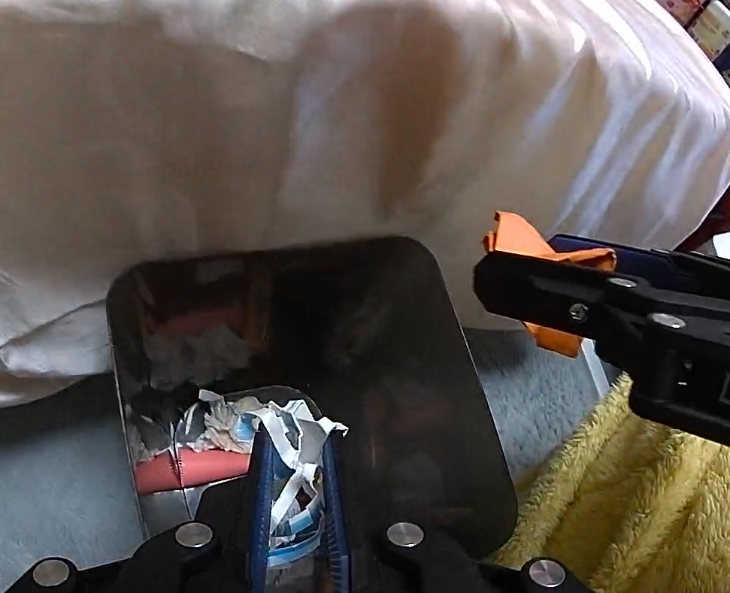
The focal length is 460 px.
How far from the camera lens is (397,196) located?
0.242 meters

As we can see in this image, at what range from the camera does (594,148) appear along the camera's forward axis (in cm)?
23.8

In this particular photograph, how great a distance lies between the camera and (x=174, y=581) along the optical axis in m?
0.056

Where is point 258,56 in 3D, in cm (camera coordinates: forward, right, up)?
(13.7, -3.3, 8.1)

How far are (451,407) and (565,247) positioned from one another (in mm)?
144

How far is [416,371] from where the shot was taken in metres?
0.311

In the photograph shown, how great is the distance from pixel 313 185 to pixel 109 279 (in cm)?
11.6

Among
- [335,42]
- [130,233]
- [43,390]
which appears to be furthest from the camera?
[43,390]

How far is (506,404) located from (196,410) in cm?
36.7

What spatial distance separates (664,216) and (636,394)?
0.342 m

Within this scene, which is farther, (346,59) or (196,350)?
(196,350)

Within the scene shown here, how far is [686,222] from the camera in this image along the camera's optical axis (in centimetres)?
35.6

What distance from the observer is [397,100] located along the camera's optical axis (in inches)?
6.98

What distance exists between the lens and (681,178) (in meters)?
0.297

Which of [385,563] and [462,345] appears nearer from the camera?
[385,563]

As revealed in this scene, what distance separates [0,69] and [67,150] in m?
0.044

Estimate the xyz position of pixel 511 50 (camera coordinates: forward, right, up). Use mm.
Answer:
(166, 63, 101)

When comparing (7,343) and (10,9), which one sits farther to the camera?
(7,343)

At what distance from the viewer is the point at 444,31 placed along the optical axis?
5.94 inches

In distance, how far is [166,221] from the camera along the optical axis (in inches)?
7.69

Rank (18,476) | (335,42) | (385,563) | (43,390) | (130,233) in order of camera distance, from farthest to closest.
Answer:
(18,476) > (43,390) > (130,233) > (335,42) > (385,563)

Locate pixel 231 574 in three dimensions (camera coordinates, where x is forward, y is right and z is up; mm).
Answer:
(64, -21, -46)
